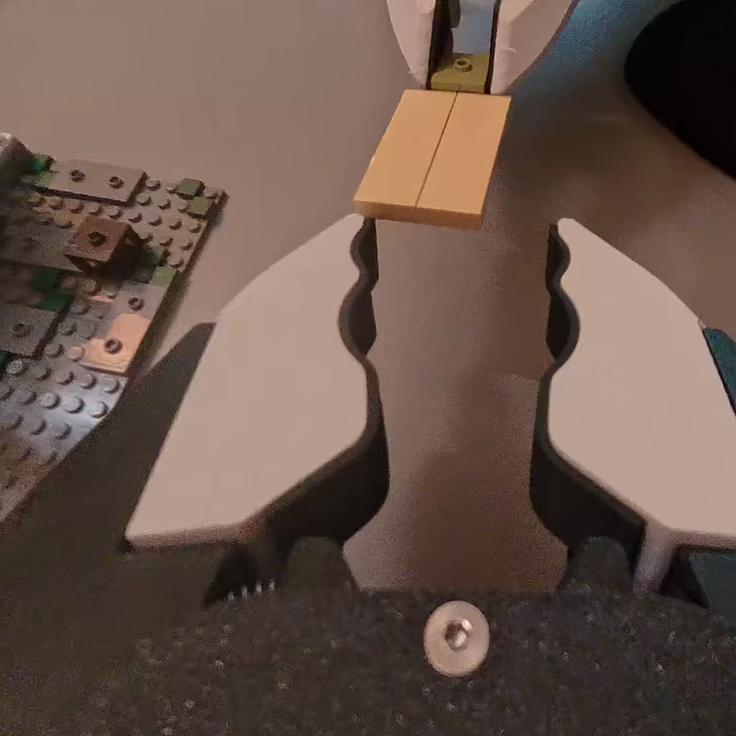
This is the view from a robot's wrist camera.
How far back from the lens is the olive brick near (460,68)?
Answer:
Approximately 5.7 inches.
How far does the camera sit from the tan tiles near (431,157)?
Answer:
Approximately 5.3 inches.
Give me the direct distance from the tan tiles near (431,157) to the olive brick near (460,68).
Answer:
About 1.5 inches, straight-line.
